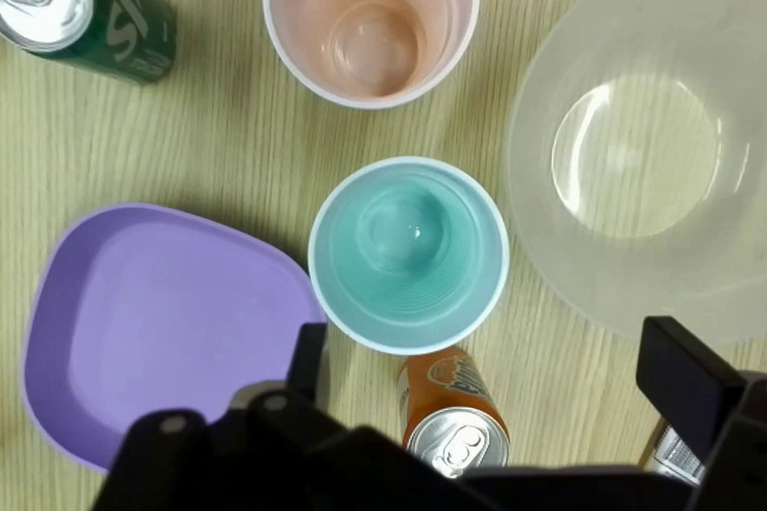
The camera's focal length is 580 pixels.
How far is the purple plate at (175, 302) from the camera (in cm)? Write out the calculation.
Physical size ≈ 19.4 cm
Edges: (21, 376), (288, 256)
Size in the image = √((288 - 21)² + (376 - 256)²) = 293 px
Distance = focal length × physical size / size in the image = 580 × 19.4 / 293 = 38.4 cm
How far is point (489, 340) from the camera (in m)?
0.398
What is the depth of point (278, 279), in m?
0.390
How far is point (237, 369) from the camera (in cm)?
40.2
